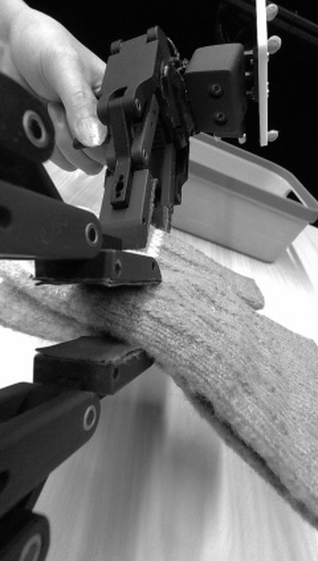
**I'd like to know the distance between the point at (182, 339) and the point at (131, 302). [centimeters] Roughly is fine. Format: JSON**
{"estimate_cm": 2}

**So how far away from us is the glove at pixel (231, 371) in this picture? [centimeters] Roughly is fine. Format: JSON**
{"estimate_cm": 9}

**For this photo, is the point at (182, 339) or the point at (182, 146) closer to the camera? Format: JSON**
{"estimate": "point at (182, 339)"}

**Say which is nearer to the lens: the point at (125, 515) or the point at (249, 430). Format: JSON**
{"estimate": "point at (249, 430)"}

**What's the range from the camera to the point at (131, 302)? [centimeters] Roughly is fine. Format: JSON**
{"estimate_cm": 9}

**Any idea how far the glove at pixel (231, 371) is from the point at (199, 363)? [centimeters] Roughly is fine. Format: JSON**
{"estimate_cm": 1}

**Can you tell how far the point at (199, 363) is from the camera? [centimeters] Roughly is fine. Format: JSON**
{"estimate_cm": 9}

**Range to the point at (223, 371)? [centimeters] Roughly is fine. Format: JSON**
{"estimate_cm": 9}

